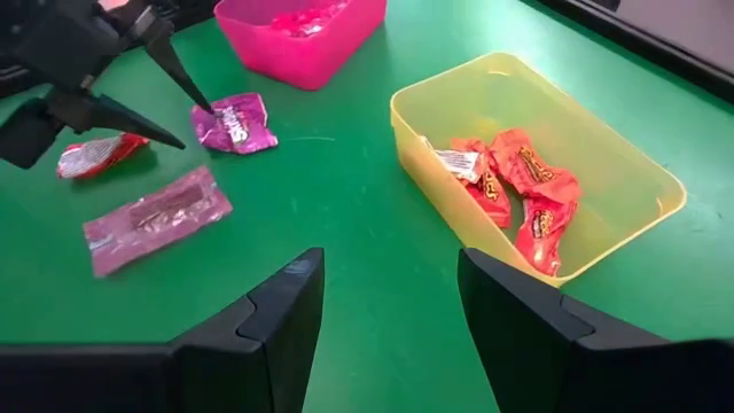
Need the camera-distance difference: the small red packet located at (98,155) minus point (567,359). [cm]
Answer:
about 27.8 cm
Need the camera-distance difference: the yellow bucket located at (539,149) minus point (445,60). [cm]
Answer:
about -9.2 cm
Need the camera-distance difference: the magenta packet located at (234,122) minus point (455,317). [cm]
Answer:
about 9.8 cm
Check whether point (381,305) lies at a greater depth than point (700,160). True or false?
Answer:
false
